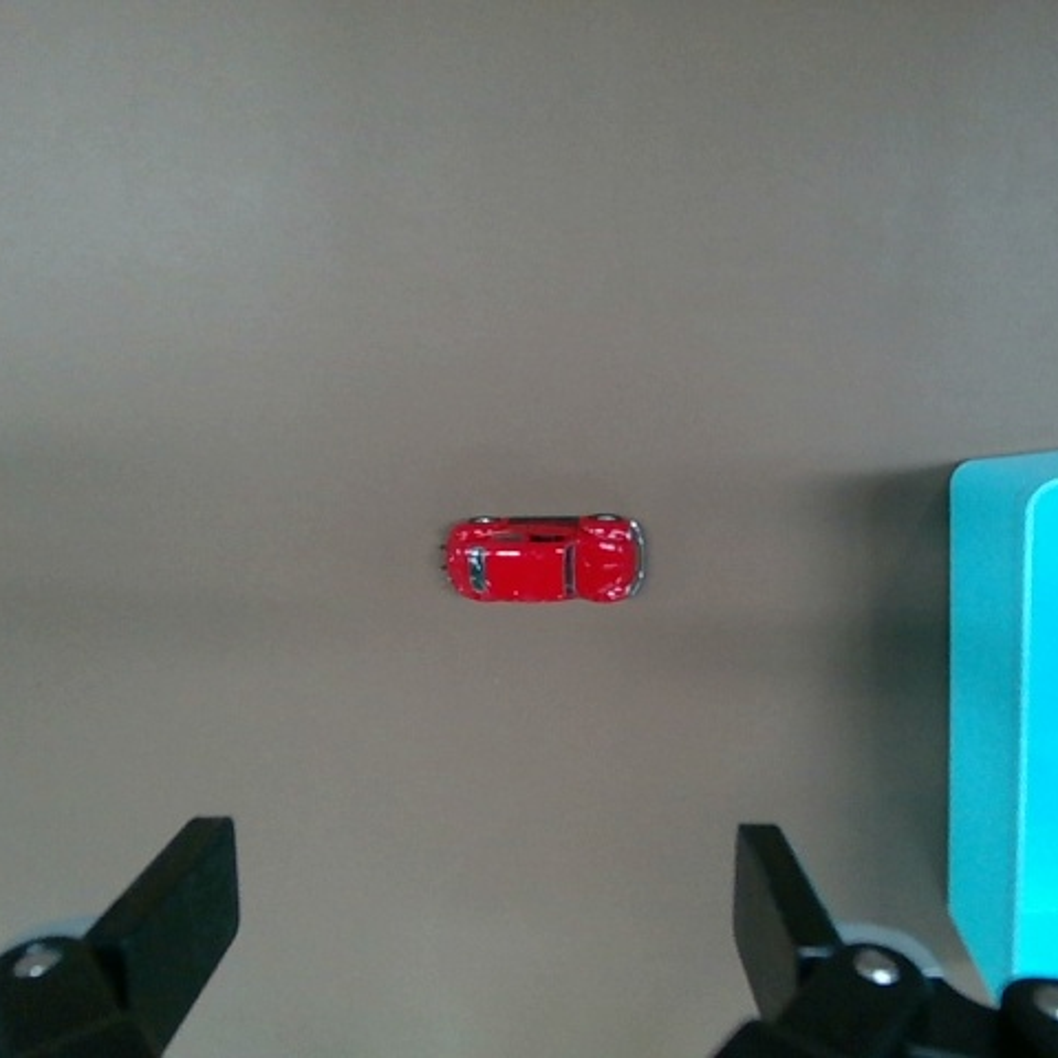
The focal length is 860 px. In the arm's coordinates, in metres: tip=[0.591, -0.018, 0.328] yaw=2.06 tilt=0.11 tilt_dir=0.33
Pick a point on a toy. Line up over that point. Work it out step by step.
Toy: at (503, 560)
Spot straight below the gripper: (534, 509)
Offset right in the image ≈ -0.017 m
Offset up in the image ≈ -0.023 m
Image right, in the arm's axes = (cos(yaw), sin(yaw)) = (cos(2.06), sin(2.06)) = (-0.470, 0.883)
Image up, in the arm's axes = (-sin(yaw), cos(yaw)) = (-0.883, -0.470)
Move = offset right × image right + offset up × image up = -0.017 × (-0.470, 0.883) + (-0.023) × (-0.883, -0.470) = (0.028, -0.004) m
New position = tip + move = (0.591, -0.018) + (0.028, -0.004) = (0.619, -0.022) m
Distance to move = √(0.028² + (-0.004)²) = 0.028 m
Lined up before moving (within 0.02 m)? 0.028 ≥ 0.02, so no
